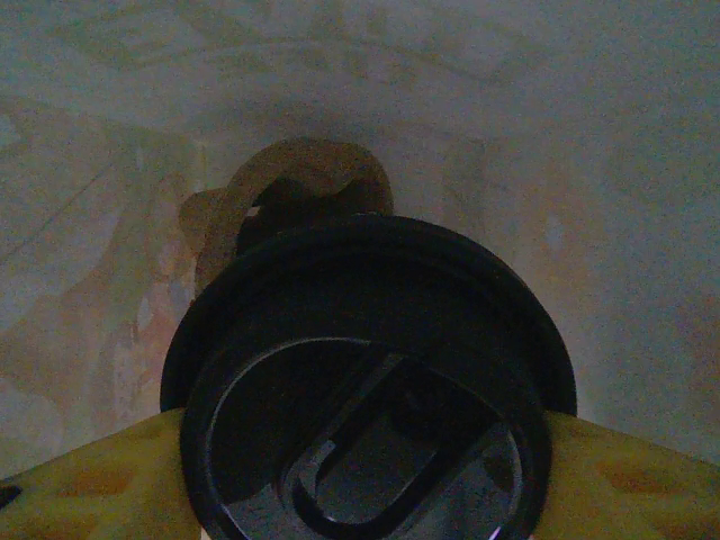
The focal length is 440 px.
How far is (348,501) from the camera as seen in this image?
0.269 feet

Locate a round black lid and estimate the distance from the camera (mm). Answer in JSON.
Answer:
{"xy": [360, 372], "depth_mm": 73}

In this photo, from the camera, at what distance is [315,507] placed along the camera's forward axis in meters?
0.082

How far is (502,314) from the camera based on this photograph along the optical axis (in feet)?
0.274

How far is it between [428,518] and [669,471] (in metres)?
0.041

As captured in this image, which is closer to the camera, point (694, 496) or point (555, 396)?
point (694, 496)

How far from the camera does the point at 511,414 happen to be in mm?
70

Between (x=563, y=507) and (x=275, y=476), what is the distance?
0.050m

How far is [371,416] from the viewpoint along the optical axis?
7.6 centimetres

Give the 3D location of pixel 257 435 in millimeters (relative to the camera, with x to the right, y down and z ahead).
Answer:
(-18, 28, 77)

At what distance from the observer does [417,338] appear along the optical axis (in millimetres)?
68

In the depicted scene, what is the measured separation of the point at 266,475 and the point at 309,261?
39mm

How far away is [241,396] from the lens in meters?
0.074

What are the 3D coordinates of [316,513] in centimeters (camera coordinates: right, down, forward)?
(-0.8, 4.5, 8.2)

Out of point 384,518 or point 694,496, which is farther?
point 384,518

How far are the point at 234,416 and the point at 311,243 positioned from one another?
0.107ft

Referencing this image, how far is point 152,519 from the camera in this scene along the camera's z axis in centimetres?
6.5
